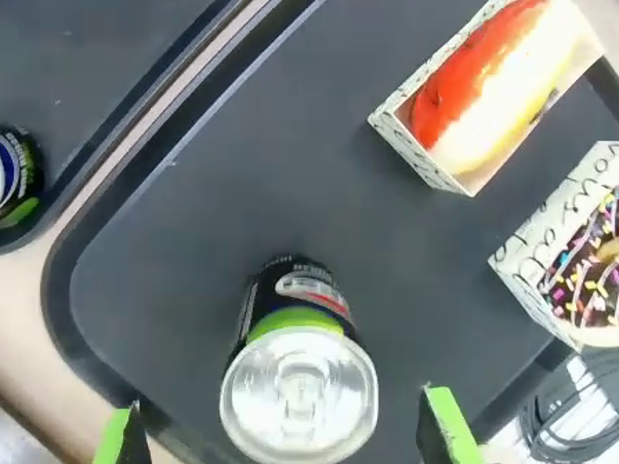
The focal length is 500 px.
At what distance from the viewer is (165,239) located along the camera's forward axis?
10.04 inches

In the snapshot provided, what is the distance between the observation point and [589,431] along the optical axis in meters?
0.465

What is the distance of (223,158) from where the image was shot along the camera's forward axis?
25.1 centimetres

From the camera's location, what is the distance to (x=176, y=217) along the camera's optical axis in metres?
0.253

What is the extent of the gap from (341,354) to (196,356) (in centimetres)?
14.2

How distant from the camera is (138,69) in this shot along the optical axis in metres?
0.239

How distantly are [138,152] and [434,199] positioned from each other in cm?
15.7

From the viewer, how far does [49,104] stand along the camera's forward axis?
23.7 cm

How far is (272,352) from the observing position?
0.486 ft

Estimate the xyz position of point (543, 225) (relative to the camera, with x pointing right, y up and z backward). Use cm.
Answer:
(12.6, 0.4, -25.1)

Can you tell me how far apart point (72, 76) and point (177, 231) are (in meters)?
0.102

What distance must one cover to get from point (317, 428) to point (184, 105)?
170mm

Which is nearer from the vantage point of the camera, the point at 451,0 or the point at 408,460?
the point at 451,0

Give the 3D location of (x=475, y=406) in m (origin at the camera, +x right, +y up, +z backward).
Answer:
(0.105, -0.106, -0.287)

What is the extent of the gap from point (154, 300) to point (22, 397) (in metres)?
0.114

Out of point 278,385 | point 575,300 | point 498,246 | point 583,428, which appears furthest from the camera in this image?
point 583,428

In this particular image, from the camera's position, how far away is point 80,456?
272 millimetres

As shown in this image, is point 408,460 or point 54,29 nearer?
point 54,29

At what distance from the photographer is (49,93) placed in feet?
0.774

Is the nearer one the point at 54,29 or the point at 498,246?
the point at 54,29

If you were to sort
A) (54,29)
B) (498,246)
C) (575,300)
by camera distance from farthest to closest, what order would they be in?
(498,246)
(54,29)
(575,300)

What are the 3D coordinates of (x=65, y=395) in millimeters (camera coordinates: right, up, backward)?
(-145, -98, -265)
